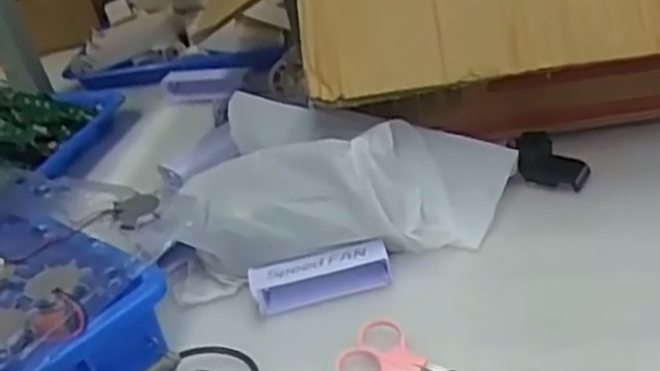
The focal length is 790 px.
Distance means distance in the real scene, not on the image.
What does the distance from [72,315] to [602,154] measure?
43.3 cm

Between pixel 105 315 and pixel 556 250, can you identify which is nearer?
pixel 105 315

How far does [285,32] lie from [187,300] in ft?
1.342

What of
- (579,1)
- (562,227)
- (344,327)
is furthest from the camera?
(579,1)

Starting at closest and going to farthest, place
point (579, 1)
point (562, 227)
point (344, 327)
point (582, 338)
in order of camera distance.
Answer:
point (582, 338) → point (344, 327) → point (562, 227) → point (579, 1)

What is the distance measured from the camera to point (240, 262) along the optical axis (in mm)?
594

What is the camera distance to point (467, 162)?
61.9cm

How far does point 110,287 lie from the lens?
506 millimetres

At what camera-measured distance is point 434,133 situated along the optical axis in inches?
24.33

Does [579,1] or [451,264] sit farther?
[579,1]

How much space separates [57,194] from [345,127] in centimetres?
22.3

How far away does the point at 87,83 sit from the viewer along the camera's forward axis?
964 millimetres

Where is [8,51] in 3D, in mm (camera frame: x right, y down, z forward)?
(-343, -144, 905)

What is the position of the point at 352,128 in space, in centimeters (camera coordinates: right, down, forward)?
(1.9, -4.6, 63.7)

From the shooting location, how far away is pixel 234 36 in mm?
919

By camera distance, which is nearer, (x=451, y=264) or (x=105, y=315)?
(x=105, y=315)

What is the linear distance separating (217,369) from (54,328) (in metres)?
0.106

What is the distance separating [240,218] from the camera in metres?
0.576

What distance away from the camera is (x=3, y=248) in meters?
0.570

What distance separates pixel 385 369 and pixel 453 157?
0.191 meters

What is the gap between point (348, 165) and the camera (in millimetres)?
578

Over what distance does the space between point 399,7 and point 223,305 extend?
27.1 centimetres

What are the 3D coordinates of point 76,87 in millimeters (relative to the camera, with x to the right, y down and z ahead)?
(-291, -113, 963)
